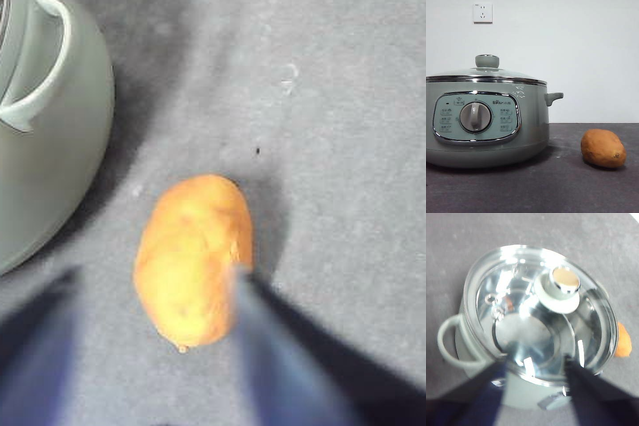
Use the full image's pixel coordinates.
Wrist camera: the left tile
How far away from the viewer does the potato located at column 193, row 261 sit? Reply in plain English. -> 0.293 m, roughly.
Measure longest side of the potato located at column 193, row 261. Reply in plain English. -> Somewhere around 0.091 m.
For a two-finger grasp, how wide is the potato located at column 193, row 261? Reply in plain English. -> 0.054 m wide.
